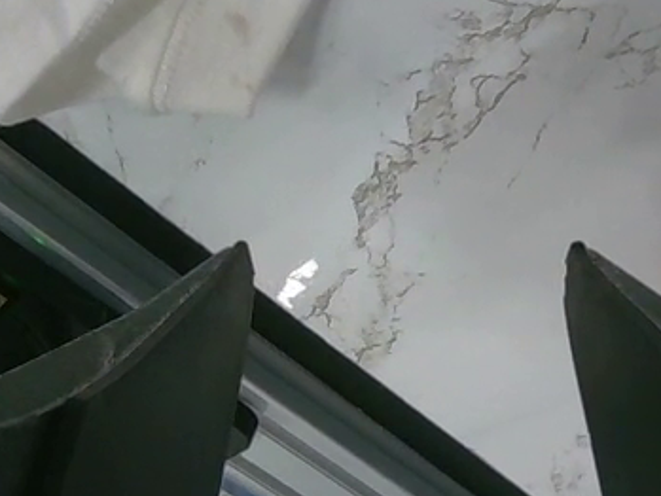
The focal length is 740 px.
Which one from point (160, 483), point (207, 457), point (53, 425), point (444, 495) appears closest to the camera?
point (53, 425)

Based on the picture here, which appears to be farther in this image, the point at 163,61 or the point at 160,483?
the point at 163,61

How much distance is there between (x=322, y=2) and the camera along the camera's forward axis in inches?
6.40

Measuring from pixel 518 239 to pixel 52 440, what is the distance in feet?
0.472

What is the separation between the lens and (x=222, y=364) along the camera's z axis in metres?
0.134

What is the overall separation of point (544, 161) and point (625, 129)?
0.069 feet

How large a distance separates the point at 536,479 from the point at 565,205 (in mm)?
129

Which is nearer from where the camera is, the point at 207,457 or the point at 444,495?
the point at 207,457

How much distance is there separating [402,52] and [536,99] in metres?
0.033

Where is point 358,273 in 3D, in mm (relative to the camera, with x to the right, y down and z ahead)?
(9, 7, 219)

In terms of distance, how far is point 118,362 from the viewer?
97 mm

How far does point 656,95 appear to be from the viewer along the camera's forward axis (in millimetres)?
157

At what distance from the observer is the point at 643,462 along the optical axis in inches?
3.96

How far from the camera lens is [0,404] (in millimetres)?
84

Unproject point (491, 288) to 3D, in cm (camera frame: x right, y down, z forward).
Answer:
(4.6, 1.1, 21.0)

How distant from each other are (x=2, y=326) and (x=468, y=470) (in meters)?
0.172

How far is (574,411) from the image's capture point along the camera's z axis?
0.785ft

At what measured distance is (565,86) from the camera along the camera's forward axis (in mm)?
161

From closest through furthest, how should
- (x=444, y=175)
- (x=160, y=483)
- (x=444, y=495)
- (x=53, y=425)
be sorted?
(x=53, y=425), (x=160, y=483), (x=444, y=175), (x=444, y=495)

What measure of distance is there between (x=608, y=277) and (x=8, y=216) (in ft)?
0.612

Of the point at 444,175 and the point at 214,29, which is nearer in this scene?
the point at 214,29

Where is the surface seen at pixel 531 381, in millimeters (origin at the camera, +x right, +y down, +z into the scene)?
(64, 42, 234)

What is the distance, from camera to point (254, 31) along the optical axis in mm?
166
